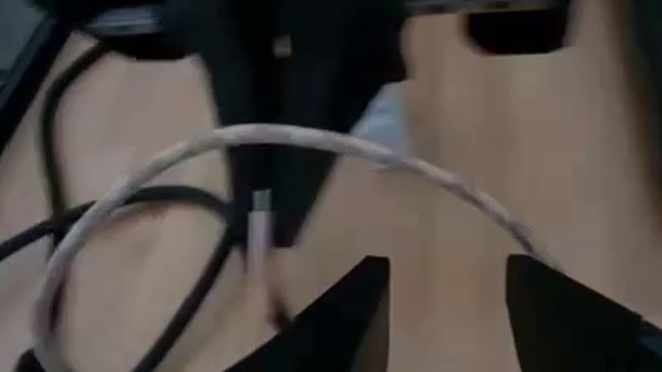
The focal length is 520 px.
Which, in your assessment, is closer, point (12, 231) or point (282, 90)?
point (282, 90)

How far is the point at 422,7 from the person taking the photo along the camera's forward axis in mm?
166

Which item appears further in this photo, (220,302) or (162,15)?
(220,302)

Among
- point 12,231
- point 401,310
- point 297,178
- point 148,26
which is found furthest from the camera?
point 12,231

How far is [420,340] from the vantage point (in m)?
0.26

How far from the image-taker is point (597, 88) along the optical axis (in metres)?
0.30

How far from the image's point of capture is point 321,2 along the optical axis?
0.16 m

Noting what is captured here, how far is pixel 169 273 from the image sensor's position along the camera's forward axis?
33.1cm

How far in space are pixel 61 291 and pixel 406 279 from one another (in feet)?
0.73

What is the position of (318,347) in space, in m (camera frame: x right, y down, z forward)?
(-0.001, 0.021, 0.067)

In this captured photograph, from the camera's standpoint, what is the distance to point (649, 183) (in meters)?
0.26

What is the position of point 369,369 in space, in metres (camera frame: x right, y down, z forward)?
(0.006, 0.028, 0.078)

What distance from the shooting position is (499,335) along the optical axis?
9.65 inches

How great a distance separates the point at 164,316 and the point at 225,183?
0.296ft

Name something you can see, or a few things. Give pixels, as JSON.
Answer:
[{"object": "slack arch", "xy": [361, 149]}]

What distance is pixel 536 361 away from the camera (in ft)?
0.28

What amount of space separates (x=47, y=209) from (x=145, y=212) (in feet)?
0.28

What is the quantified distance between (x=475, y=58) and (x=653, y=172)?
0.14 meters
